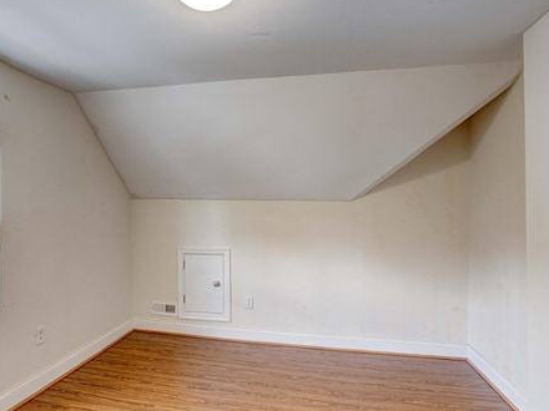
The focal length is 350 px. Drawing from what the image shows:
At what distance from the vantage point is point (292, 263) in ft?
10.9

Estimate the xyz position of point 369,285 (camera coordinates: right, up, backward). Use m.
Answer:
(0.83, -0.73, -3.23)

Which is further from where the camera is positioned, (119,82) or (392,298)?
(392,298)

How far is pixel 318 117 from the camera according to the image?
2.62 meters

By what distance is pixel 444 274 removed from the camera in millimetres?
3171

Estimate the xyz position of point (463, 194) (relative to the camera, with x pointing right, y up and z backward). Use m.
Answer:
(1.54, 0.08, -3.16)

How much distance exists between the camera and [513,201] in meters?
2.48

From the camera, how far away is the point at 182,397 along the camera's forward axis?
223 centimetres

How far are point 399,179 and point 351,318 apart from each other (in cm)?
130

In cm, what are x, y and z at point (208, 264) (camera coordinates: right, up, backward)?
(-67, -60, -339)

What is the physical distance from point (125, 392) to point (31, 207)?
1437 mm

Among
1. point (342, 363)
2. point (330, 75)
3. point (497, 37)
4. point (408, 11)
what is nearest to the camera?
point (408, 11)

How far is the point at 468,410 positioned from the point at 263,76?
254cm

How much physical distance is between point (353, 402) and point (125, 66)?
2646 millimetres

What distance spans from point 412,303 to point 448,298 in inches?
11.3

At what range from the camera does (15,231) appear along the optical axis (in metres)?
2.02

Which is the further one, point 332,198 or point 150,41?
point 332,198

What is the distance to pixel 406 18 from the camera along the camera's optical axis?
70.5 inches

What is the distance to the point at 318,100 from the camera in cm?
253

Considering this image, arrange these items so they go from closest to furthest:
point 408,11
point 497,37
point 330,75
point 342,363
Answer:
point 408,11 < point 497,37 < point 330,75 < point 342,363

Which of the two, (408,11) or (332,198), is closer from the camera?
(408,11)

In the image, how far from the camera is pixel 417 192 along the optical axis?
320cm

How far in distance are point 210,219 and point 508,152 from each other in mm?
2383
